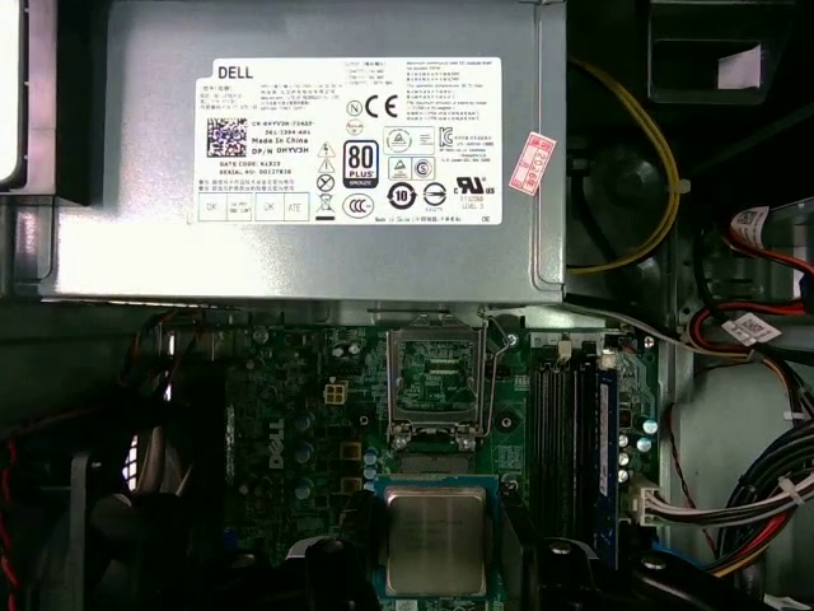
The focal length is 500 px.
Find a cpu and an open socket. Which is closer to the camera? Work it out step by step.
Cpu: at (436, 540), depth ≈ 14.5 cm
Open socket: at (434, 381), depth ≈ 26.5 cm
Comparison: 14.5 < 26.5
Closer: cpu
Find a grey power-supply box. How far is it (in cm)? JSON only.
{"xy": [331, 153], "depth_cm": 12.6}
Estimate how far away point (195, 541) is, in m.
0.20
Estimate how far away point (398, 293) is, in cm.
12.5
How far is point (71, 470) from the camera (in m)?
0.12
